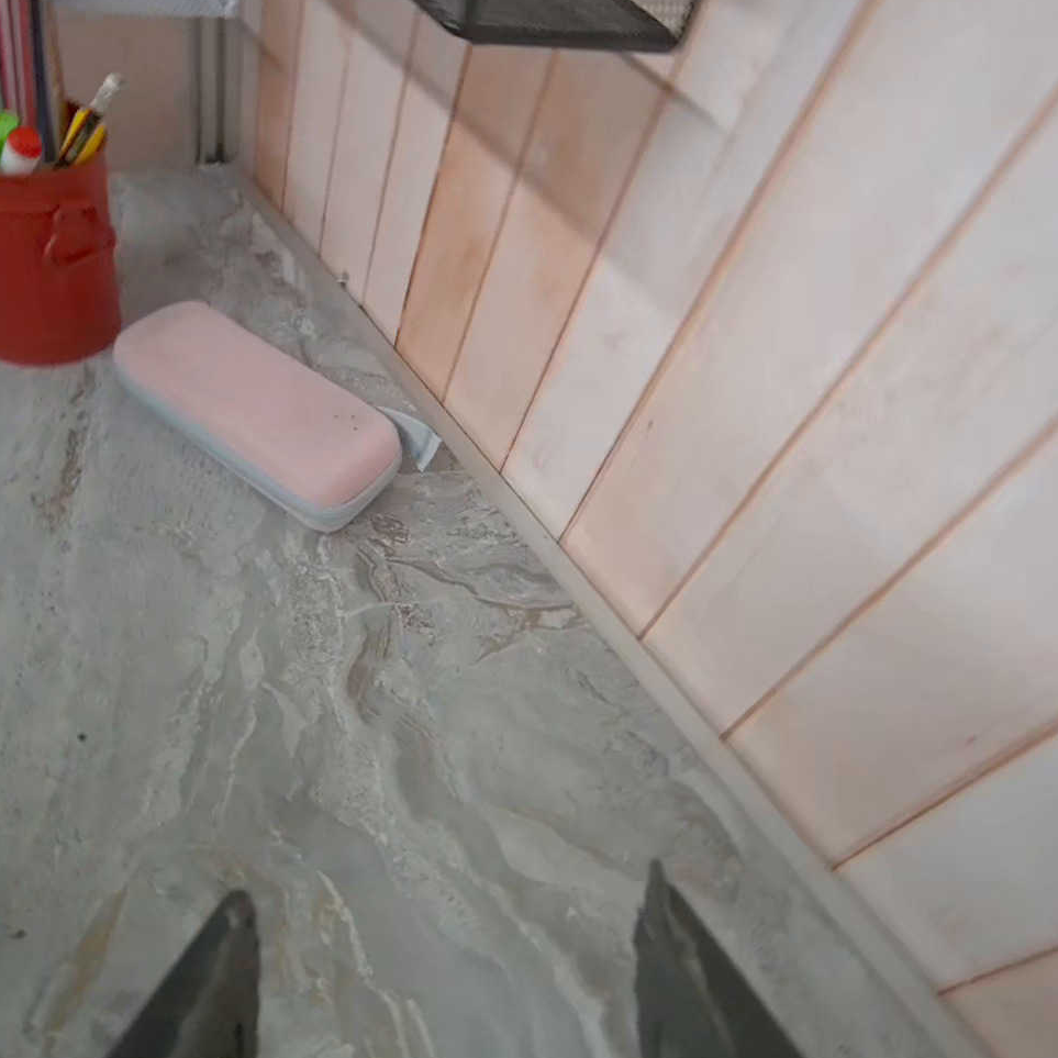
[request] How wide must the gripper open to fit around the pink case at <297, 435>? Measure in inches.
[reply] Approximately 2.8 inches.
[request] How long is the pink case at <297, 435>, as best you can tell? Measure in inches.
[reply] Approximately 6.8 inches.
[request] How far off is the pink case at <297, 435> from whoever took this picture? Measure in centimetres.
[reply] Approximately 40.5 centimetres.
